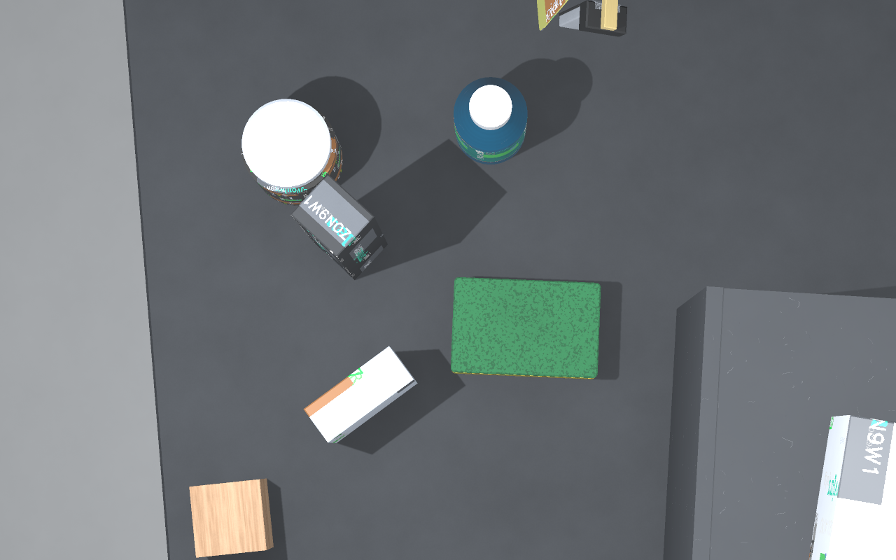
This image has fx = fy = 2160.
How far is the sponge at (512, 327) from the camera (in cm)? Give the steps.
Physical size ≈ 10.7 cm
Edges: (452, 325), (598, 331)
Size in the image = √((598 - 452)² + (331 - 325)²) = 146 px
Distance from the camera = focal length · physical size / size in the image = 2160 · 10.7 / 146 = 158.3 cm
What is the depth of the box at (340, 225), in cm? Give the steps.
Physical size ≈ 4.0 cm
Edges: (320, 249), (361, 204)
Size in the image = √((361 - 320)² + (249 - 204)²) = 61 px
Distance from the camera = focal length · physical size / size in the image = 2160 · 4.0 / 61 = 141.6 cm
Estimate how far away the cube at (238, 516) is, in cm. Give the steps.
Physical size ≈ 5.5 cm
Edges: (193, 522), (269, 513)
Size in the image = √((269 - 193)² + (522 - 513)²) = 77 px
Distance from the camera = focal length · physical size / size in the image = 2160 · 5.5 / 77 = 154.3 cm
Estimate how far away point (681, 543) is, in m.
1.456
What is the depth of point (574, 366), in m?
1.576
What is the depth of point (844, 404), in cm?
138.1
